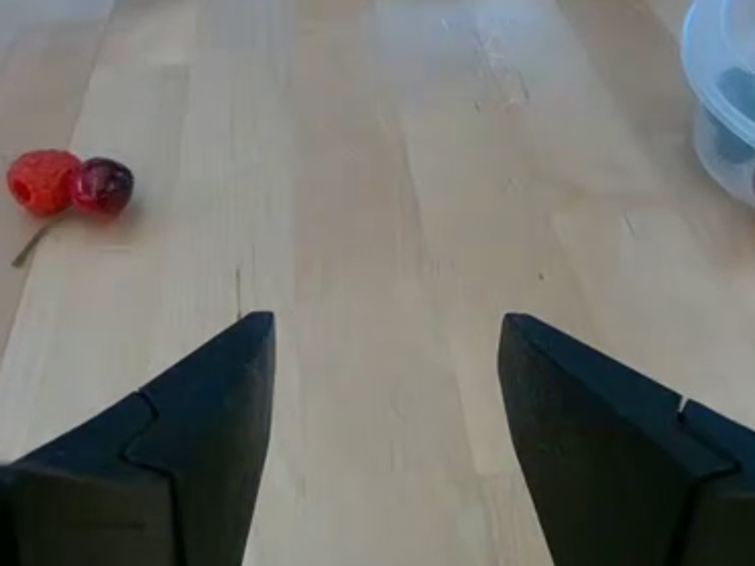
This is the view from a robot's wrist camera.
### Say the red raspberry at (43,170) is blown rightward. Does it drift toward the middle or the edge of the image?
The middle

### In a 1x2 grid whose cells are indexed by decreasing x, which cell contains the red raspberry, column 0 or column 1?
Column 1

